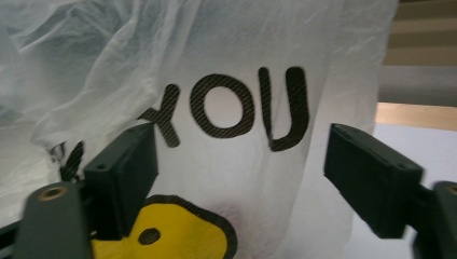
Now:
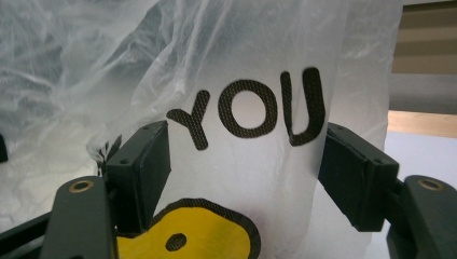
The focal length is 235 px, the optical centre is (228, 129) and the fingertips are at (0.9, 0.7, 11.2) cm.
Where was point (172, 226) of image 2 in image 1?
[145, 221]
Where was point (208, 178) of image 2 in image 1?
[181, 176]
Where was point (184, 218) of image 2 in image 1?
[157, 214]
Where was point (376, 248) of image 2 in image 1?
[354, 244]
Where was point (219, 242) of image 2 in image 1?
[193, 239]
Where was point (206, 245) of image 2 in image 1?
[180, 241]
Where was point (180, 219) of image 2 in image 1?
[153, 215]
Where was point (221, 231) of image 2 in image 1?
[195, 229]
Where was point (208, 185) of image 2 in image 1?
[181, 182]
